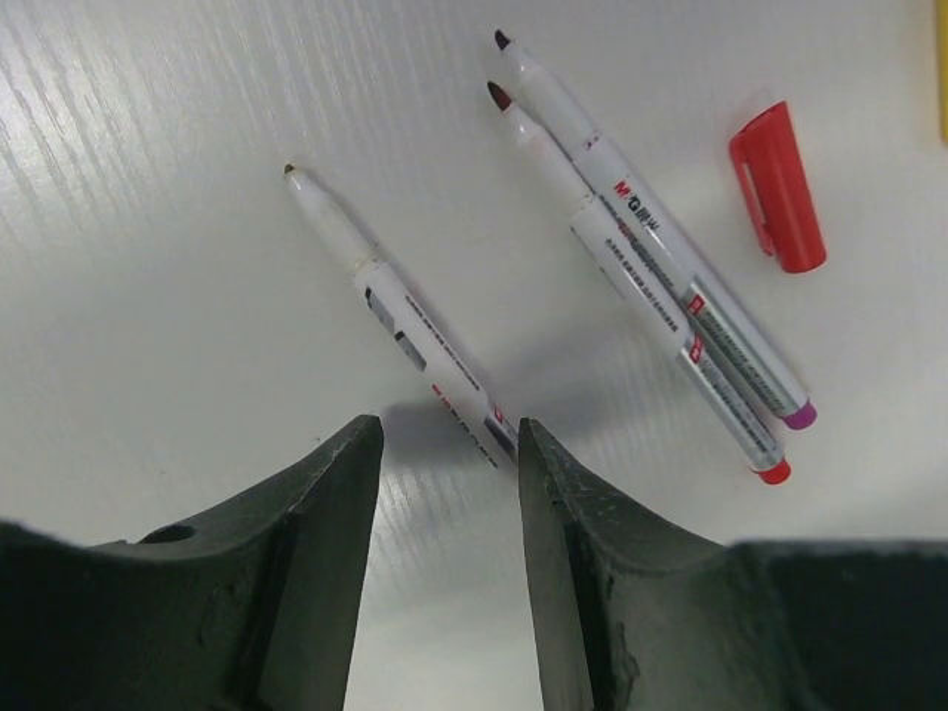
Which direction, right or left, would you tug the magenta cap seen at (805, 415) to get it nearer the middle of the image?
1) left
2) right
Answer:
1
If you slide a sheet of paper down over the printed photo from its top edge, which of the red cap seen at (765, 156) or the magenta cap seen at (805, 415) gets hidden first?
1) the magenta cap
2) the red cap
Answer:
2
Would a rightward sideways sweep of the gripper, in the camera's view, be the direction that could clip the magenta cap seen at (805, 415)?
1) yes
2) no
Answer:
1
